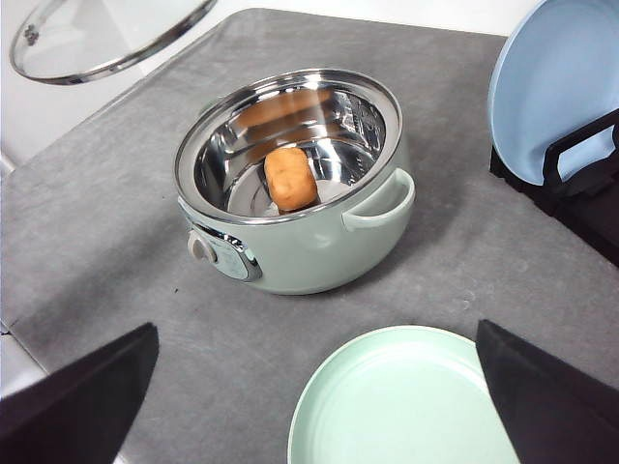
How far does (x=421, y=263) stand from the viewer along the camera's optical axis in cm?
47.2

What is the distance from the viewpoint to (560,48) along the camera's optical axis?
0.440m

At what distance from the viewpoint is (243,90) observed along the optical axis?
498mm

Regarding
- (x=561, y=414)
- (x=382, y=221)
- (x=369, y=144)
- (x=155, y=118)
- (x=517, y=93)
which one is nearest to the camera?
(x=561, y=414)

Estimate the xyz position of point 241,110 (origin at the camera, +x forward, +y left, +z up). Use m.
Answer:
(0.502, 0.088, 0.138)

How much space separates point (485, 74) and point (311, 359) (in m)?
0.497

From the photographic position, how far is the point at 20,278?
1.953ft

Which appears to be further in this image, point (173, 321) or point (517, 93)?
point (173, 321)

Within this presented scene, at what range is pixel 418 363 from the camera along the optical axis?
394mm

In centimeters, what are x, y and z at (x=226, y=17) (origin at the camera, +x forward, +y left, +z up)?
(100.6, 20.9, 48.8)

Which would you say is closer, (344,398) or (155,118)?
(344,398)

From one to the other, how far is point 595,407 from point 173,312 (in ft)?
1.574

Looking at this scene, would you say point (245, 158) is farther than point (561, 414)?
Yes

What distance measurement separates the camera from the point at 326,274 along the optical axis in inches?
16.61

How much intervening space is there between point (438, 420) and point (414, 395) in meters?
0.027

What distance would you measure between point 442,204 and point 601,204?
0.160 m

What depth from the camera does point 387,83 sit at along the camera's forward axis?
699mm

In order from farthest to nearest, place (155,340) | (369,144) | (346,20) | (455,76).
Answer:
(346,20), (455,76), (369,144), (155,340)

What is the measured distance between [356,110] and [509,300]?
25.4 cm

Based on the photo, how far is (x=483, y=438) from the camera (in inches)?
13.70

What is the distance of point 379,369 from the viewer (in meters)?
0.397

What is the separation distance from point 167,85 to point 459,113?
0.560 m

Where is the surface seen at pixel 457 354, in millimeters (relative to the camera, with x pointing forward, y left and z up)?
(381, -122, -107)
